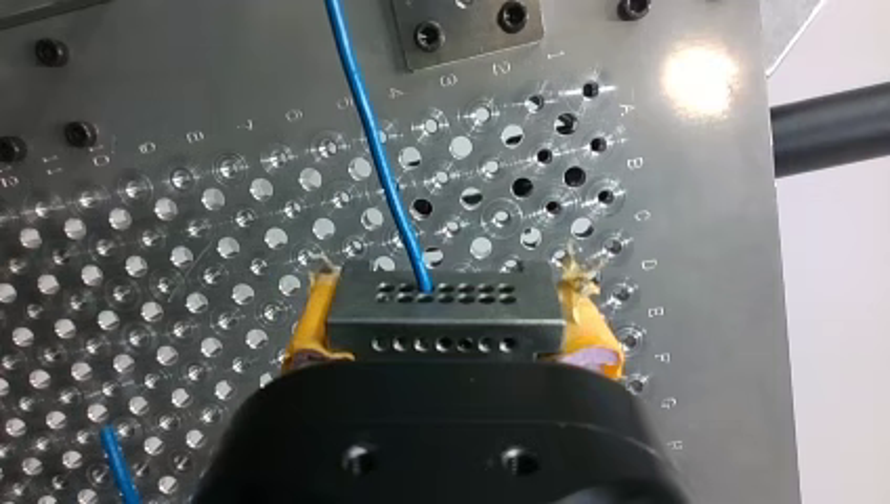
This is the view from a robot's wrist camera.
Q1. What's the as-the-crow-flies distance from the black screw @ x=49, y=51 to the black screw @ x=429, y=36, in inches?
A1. 5.7 in

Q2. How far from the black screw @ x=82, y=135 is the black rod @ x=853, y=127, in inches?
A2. 12.2 in

